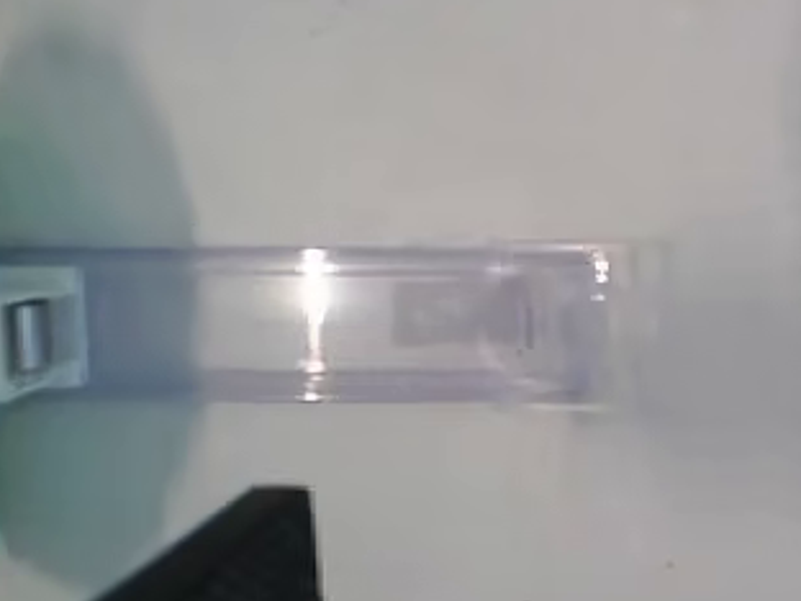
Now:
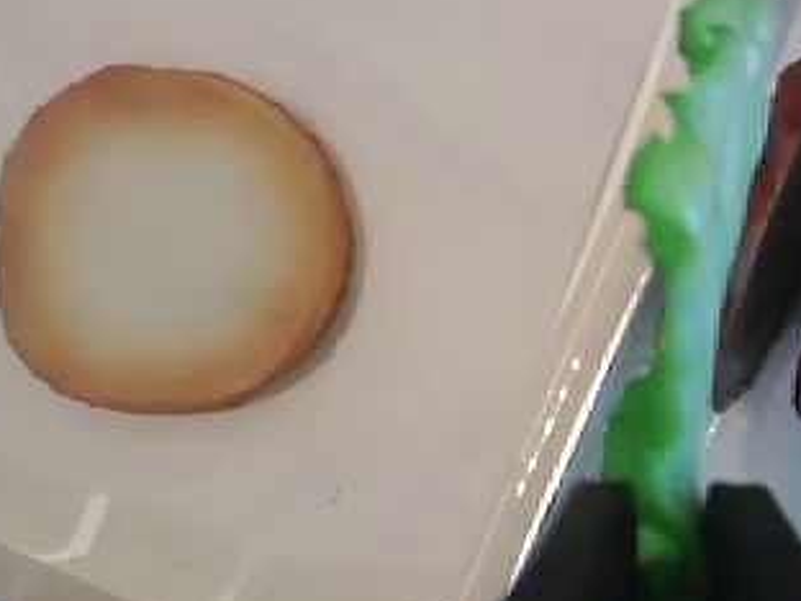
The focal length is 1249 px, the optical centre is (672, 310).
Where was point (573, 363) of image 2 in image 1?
out of view
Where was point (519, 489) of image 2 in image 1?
out of view
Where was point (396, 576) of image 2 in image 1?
out of view
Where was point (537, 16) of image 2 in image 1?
out of view
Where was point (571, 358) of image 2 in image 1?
out of view
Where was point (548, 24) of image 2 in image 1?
out of view
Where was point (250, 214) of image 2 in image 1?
out of view
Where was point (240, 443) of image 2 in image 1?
out of view
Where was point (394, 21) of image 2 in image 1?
out of view
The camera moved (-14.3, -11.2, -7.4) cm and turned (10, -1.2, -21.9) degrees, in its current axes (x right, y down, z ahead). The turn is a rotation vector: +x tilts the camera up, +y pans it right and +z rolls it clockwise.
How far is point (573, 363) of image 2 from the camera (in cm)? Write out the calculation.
Match in image 1: out of view, so can't triangulate
Depth ≈ 36.0 cm
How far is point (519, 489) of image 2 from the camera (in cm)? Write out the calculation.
Match in image 1: out of view, so can't triangulate
Depth ≈ 35.7 cm
